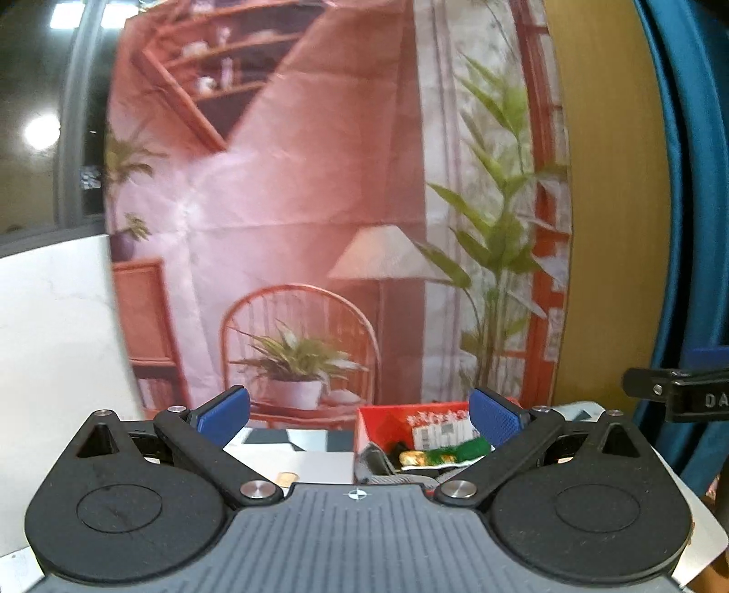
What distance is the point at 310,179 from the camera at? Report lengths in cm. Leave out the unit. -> 69.6
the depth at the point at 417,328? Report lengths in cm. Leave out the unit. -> 79.1
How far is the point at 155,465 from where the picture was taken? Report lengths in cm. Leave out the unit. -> 5.8
